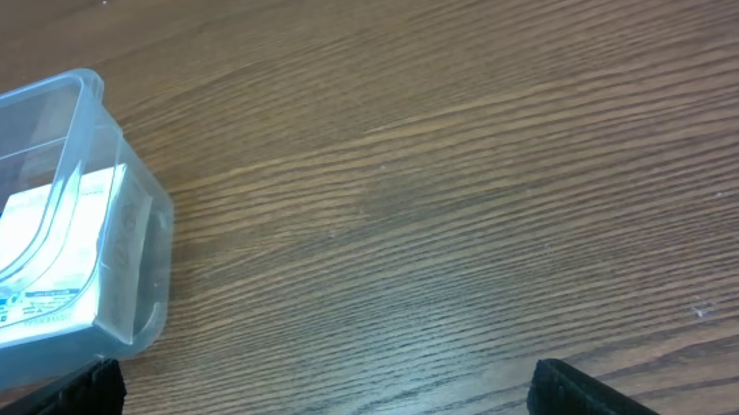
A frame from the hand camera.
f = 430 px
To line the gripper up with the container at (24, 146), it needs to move 18 cm to the left.
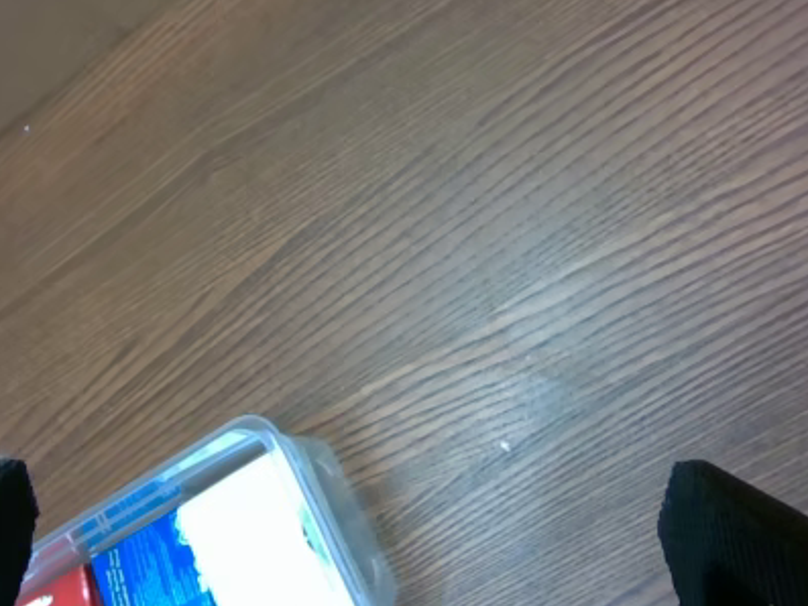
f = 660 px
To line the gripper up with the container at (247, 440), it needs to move 5 cm to the left.
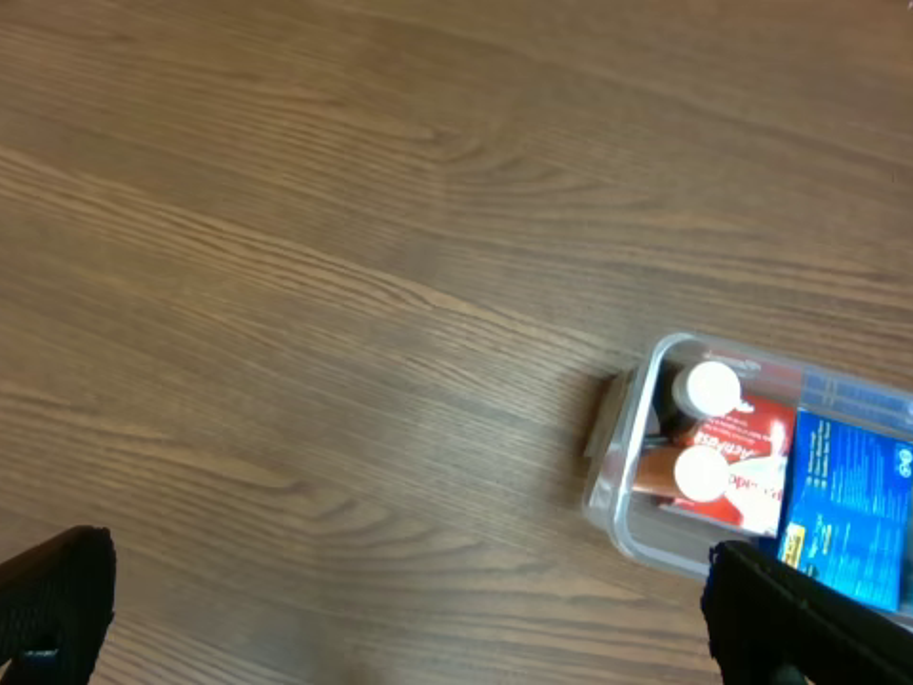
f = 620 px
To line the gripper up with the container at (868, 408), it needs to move 28 cm to the right.
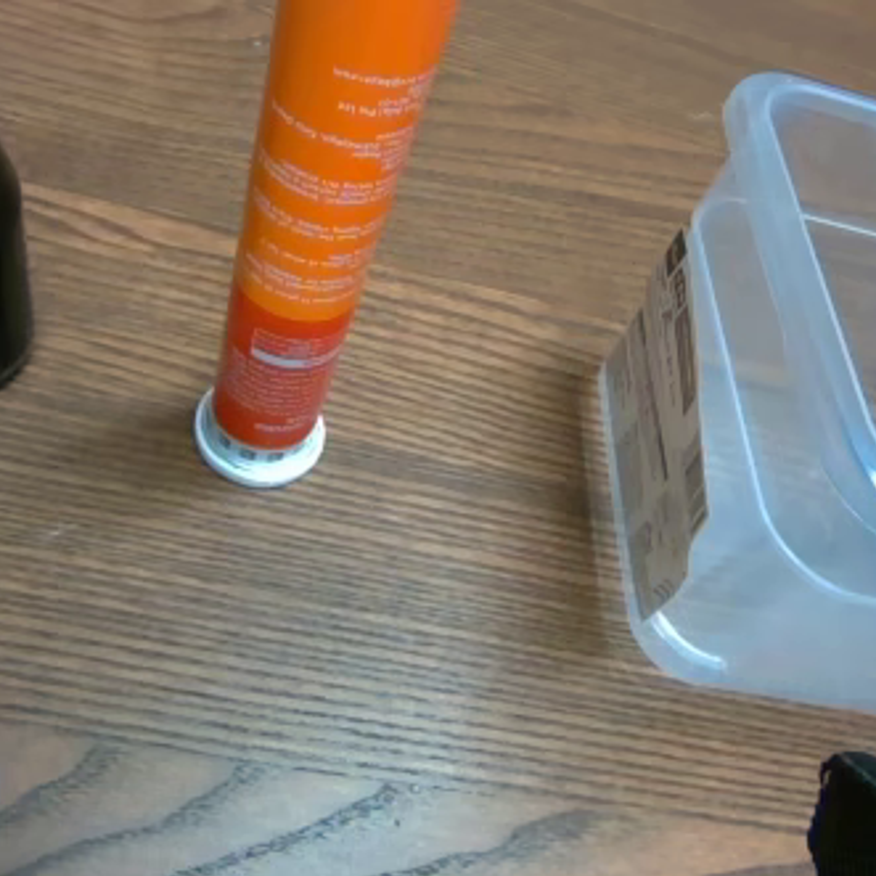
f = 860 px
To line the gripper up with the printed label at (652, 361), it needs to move 7 cm to the right.
